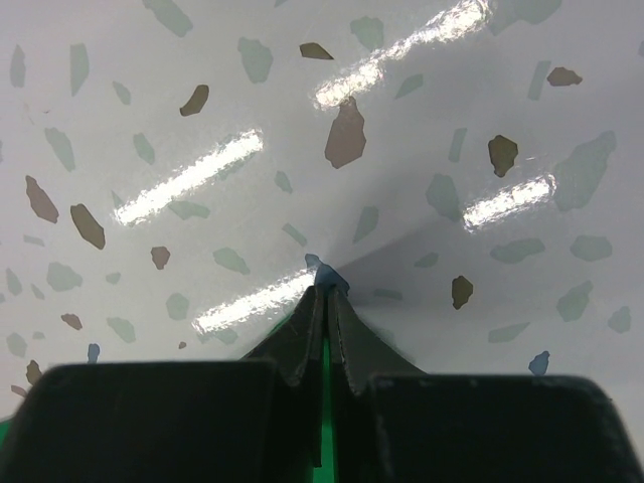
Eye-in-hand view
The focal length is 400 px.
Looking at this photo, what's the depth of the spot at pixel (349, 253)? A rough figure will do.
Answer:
Around 0.14 m.
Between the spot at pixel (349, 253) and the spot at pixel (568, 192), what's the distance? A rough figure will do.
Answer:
approx 0.07 m
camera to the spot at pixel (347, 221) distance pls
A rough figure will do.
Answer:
Around 0.14 m.
